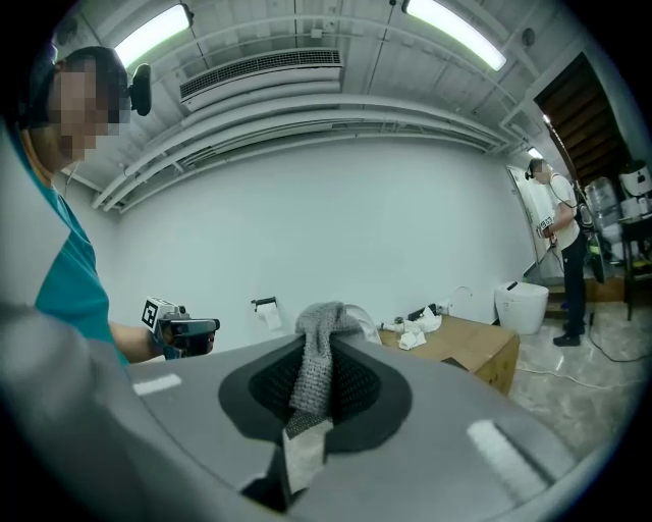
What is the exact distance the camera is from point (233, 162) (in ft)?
4.331

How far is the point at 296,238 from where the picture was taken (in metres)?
1.250

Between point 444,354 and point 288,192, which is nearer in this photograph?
point 444,354

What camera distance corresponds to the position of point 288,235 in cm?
125.0

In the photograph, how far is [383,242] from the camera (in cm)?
128.8

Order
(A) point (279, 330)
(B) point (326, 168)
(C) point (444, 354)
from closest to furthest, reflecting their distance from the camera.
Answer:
(C) point (444, 354), (A) point (279, 330), (B) point (326, 168)

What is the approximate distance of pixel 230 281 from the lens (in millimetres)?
1164

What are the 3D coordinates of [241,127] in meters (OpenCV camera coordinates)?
(-0.711, -1.119, 1.004)

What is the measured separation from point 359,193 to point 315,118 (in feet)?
2.564

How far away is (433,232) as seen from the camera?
1.332 m

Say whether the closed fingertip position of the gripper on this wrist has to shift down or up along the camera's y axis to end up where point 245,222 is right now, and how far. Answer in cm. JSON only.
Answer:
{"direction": "up", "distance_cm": 35.5}

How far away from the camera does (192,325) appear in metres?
0.233

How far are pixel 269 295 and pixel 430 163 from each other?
225.3cm

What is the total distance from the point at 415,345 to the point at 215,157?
7.677 feet

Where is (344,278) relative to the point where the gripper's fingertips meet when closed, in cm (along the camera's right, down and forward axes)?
(17.3, 12.1, 111.3)

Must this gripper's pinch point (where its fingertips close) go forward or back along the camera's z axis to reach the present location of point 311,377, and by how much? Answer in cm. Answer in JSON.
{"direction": "back", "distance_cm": 2.6}

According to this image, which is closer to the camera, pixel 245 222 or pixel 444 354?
pixel 444 354

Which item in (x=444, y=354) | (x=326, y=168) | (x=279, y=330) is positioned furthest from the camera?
(x=326, y=168)

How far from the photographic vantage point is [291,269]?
120.8 cm

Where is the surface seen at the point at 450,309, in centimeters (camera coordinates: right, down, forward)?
(99.7, 41.2, 97.8)

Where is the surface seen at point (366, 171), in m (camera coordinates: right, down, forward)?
(0.417, -0.848, 1.387)

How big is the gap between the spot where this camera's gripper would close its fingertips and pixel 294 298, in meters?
1.124

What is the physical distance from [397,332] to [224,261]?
1429 millimetres

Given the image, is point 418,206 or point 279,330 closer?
point 279,330

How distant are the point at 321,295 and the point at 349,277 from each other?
0.877 ft

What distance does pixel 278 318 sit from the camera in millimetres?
1040

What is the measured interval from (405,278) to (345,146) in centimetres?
146.0
